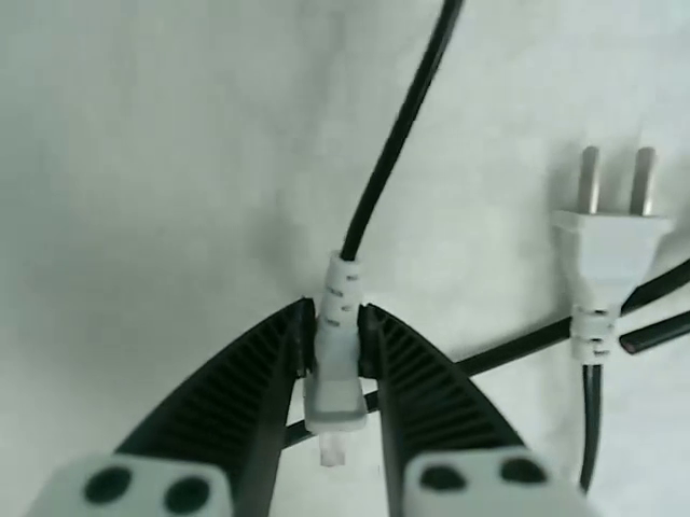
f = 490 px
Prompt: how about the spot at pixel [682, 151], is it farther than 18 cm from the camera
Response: No.

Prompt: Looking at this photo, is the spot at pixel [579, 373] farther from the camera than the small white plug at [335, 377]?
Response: Yes.

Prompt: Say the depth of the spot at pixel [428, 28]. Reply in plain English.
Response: The spot at pixel [428, 28] has a depth from the camera of 11.5 cm.

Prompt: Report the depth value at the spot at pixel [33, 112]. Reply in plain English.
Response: In camera coordinates, the spot at pixel [33, 112] has a depth of 12.4 cm.

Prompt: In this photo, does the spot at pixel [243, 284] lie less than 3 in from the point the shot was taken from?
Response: No.

